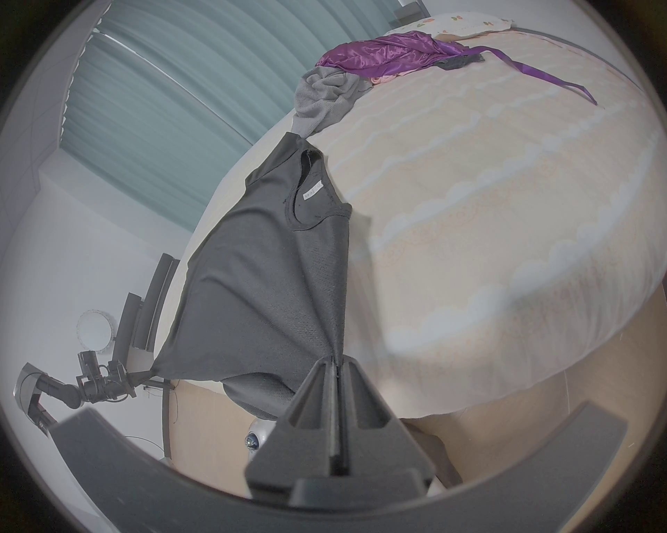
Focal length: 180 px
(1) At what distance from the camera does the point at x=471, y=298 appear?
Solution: About 8.6 centimeters.
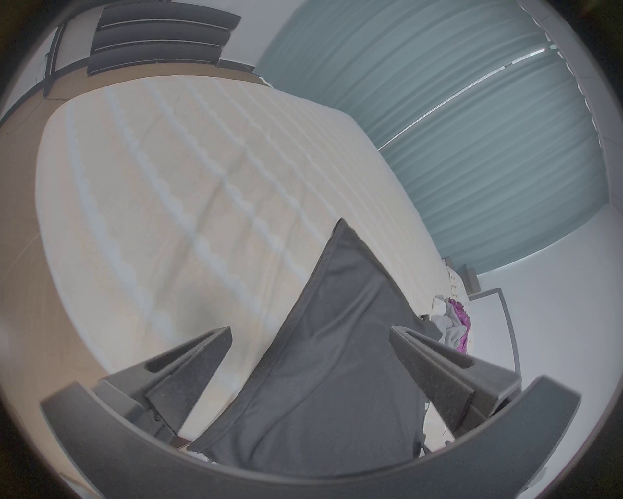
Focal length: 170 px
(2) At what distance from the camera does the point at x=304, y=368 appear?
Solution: About 17.6 centimeters.
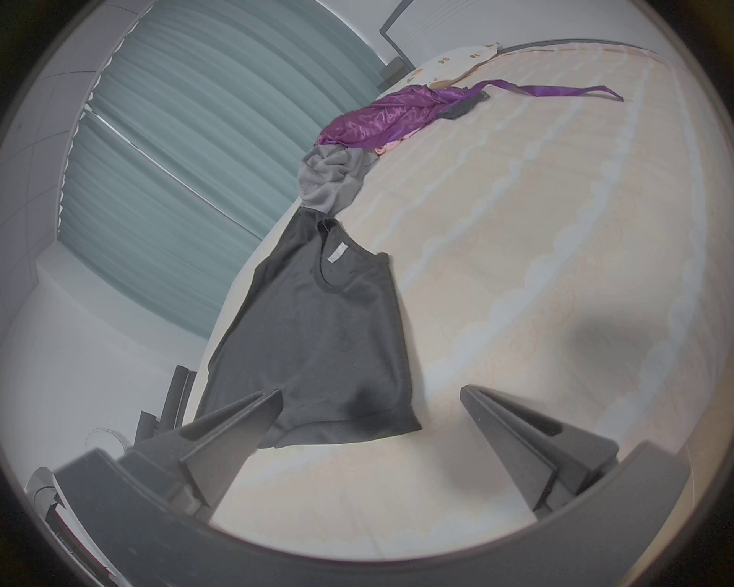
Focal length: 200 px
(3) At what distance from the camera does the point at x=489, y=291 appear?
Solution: About 10.6 centimeters.
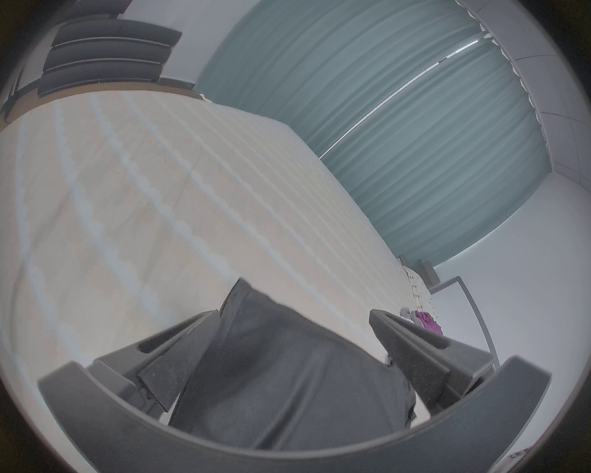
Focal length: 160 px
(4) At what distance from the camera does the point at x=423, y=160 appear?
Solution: About 104.4 centimeters.
